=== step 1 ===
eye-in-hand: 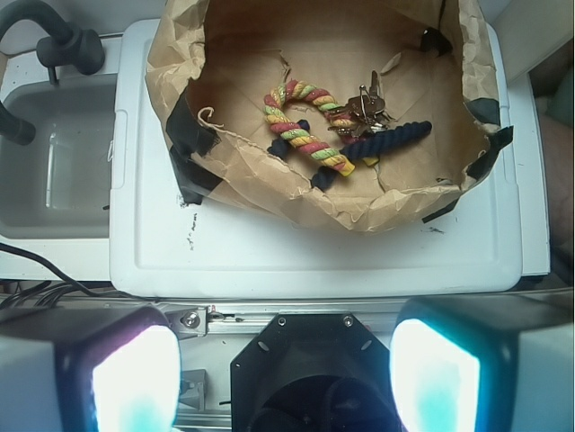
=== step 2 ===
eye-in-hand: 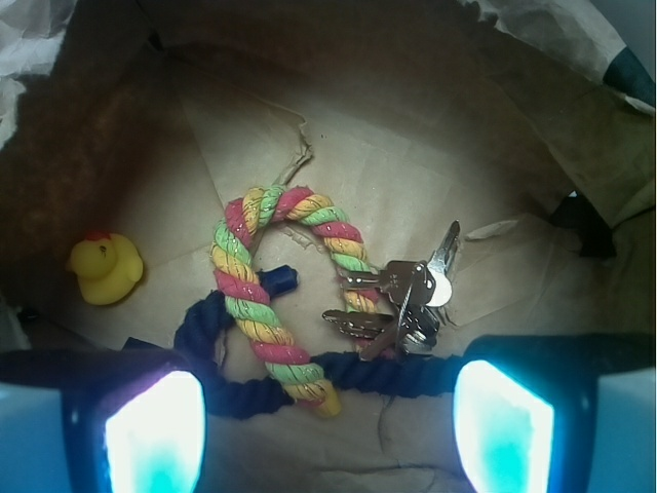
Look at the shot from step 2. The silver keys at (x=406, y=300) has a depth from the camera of 16.3 centimeters.
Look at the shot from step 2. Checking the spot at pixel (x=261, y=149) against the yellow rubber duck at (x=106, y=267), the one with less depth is the yellow rubber duck at (x=106, y=267).
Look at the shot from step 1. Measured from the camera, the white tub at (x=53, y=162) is 36.4 centimeters away.
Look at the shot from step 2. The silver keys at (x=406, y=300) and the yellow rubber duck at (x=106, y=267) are 13.8 centimeters apart.
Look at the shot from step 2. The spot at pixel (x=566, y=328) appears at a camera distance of 16.8 centimeters.
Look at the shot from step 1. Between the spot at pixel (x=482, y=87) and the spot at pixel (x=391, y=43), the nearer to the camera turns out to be the spot at pixel (x=482, y=87).
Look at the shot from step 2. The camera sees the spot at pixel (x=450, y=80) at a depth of 15.8 centimeters.
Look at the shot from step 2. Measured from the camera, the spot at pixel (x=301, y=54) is 16.7 centimeters away.
